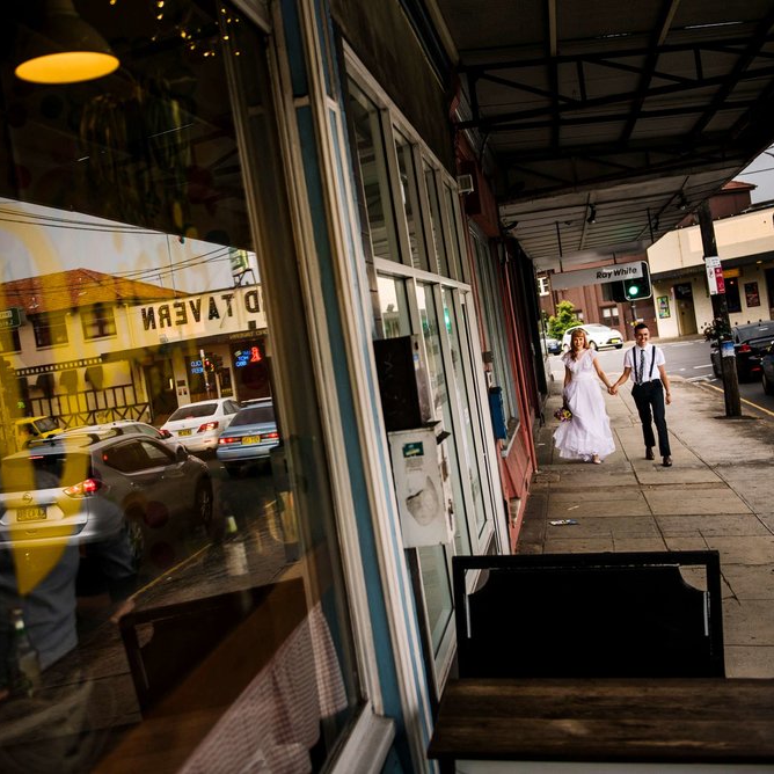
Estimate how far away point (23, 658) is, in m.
2.846
